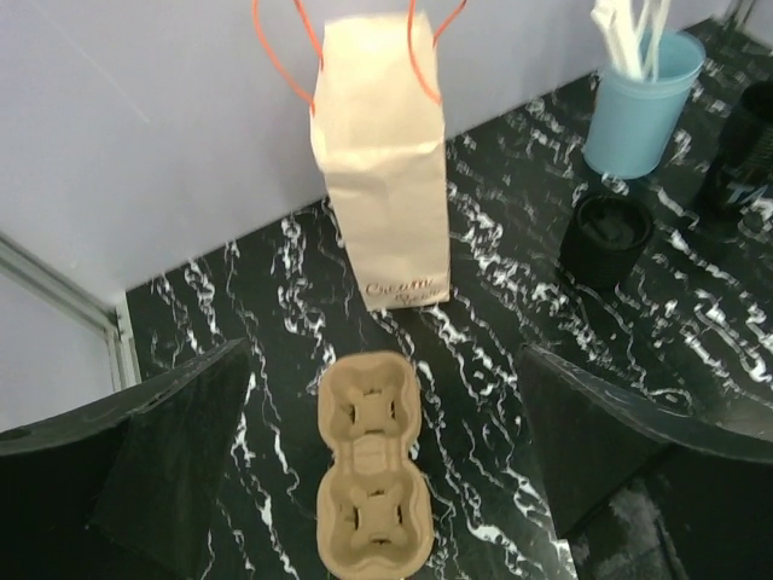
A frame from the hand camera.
> In photo terms, if a rope tied to the black coffee cup seen at (610, 228) is pulled leftwards, does the black coffee cup seen at (610, 228) move away from the centre or toward the centre?
Toward the centre
> If someone behind the camera can't find the brown cardboard cup carrier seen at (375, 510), should I say check to the right or left of the black coffee cup seen at (610, 228)?
Left
> Would pushing the blue cup seen at (637, 114) to the left, as seen from the camera, move it toward the brown cardboard cup carrier?
Yes
> If y coordinates were measured upward from the bottom edge of the photo, which of the black coffee cup seen at (610, 228) or the blue cup seen at (637, 114) would have the larger y?
The blue cup
